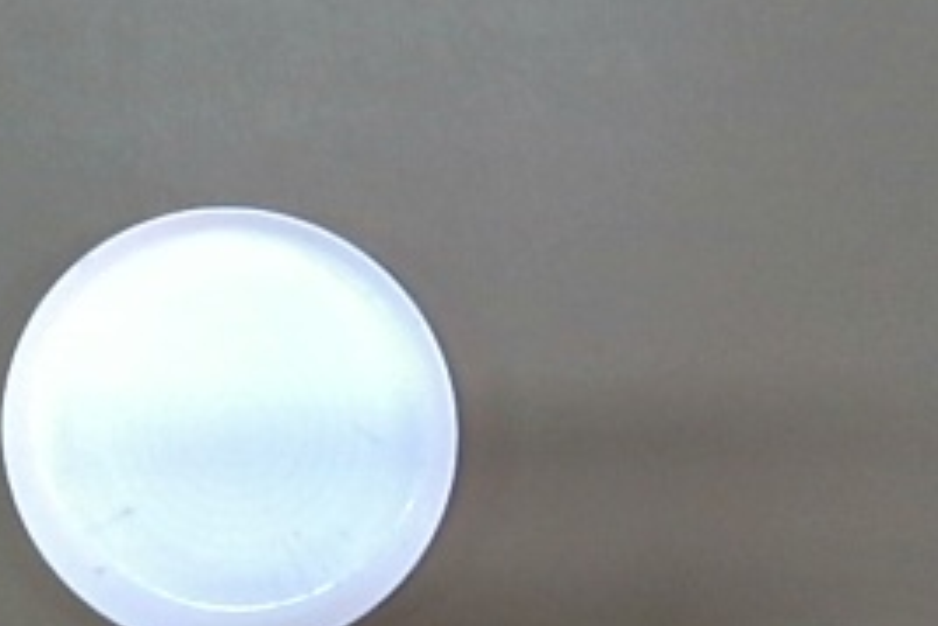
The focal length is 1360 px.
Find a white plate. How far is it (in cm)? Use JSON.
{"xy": [232, 431], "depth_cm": 56.7}
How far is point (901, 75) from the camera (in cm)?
54.5
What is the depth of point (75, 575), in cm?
56.6
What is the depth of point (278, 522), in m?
0.572
